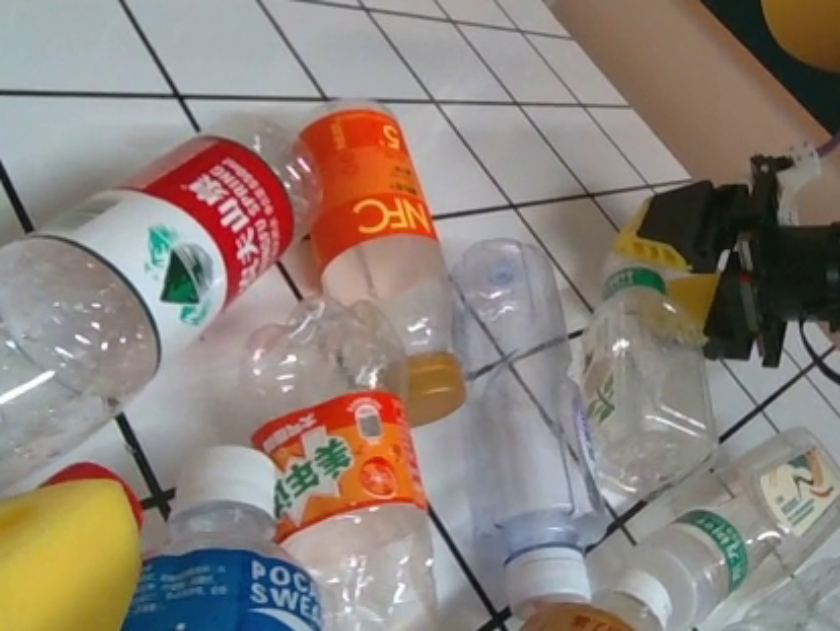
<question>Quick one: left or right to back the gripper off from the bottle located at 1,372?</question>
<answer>right</answer>
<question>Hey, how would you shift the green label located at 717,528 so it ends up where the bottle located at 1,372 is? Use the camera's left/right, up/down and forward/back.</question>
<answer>left 23.6cm; up 9.8cm; back 14.6cm</answer>
